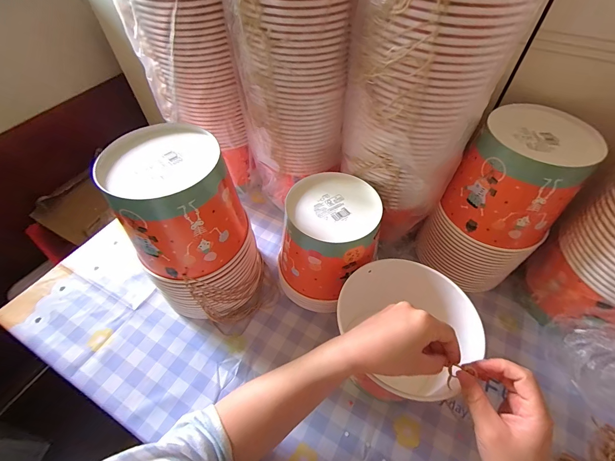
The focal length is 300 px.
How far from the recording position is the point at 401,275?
0.395m

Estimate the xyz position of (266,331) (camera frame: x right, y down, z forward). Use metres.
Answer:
(-0.065, 0.160, 0.475)

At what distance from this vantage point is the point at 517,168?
1.213 ft

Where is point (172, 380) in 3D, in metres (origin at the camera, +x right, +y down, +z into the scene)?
(-0.193, 0.215, 0.429)

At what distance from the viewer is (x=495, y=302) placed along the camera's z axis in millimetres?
512

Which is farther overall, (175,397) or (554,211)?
(175,397)

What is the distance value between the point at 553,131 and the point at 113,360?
683 millimetres

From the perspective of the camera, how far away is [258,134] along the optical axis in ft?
1.529

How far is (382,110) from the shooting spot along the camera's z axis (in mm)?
347

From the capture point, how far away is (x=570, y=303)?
41.9 centimetres

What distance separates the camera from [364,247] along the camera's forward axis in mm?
394

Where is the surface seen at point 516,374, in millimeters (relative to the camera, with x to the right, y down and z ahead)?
(188, 129, 269)

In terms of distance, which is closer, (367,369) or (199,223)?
(367,369)

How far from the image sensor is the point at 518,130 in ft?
1.267

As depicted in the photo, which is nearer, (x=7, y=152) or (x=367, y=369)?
(x=367, y=369)

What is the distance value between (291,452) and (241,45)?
1.691ft

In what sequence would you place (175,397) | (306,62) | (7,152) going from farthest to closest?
(7,152) > (175,397) > (306,62)

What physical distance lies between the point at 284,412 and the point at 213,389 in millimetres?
161

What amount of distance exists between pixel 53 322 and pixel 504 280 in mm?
744

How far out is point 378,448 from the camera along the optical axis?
1.262 ft

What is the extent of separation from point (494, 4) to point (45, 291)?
71.4 centimetres

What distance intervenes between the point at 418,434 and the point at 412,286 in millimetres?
195

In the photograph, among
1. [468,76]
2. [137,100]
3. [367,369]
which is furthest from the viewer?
[137,100]
